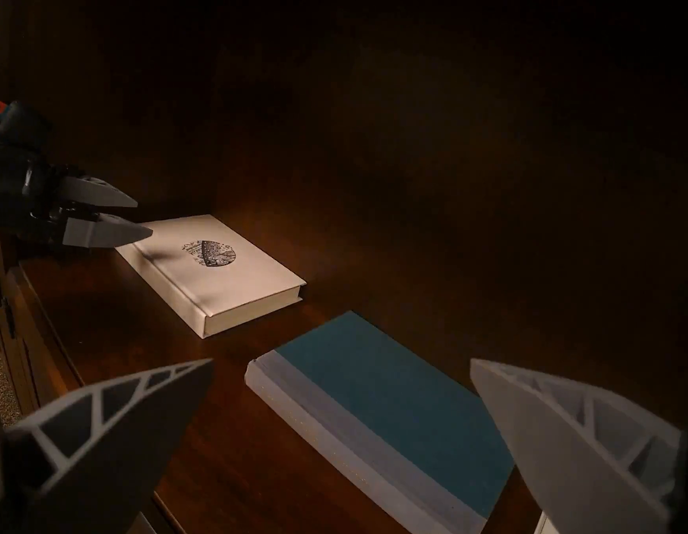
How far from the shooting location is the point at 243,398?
0.36 metres

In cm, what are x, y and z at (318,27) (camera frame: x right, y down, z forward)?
(-2.9, -27.7, 42.0)

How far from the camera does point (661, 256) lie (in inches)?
10.72

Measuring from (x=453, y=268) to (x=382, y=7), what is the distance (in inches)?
10.90

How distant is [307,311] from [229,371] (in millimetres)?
152

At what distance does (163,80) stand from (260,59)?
143 mm

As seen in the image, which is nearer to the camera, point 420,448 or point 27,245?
point 420,448

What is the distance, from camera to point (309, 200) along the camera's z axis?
0.49 meters

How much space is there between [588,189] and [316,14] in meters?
0.35

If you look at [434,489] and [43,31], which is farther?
[43,31]

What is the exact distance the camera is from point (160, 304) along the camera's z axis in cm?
44.7

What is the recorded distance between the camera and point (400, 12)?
35.7 centimetres

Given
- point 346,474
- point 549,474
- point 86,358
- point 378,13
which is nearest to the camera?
point 549,474

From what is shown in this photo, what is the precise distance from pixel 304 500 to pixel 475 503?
0.441ft

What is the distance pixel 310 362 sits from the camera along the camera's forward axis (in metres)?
0.38

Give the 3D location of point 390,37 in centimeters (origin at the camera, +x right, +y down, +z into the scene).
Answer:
(4.7, -23.3, 37.0)

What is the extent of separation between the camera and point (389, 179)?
1.347 ft

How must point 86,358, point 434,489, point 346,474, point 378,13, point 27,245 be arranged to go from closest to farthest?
point 434,489
point 346,474
point 86,358
point 378,13
point 27,245

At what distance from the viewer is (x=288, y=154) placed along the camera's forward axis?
49.6 centimetres

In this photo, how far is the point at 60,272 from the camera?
1.456ft

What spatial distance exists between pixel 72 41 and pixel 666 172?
606 mm

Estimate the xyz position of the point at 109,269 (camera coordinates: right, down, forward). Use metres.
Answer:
(-0.305, 0.004, 0.476)
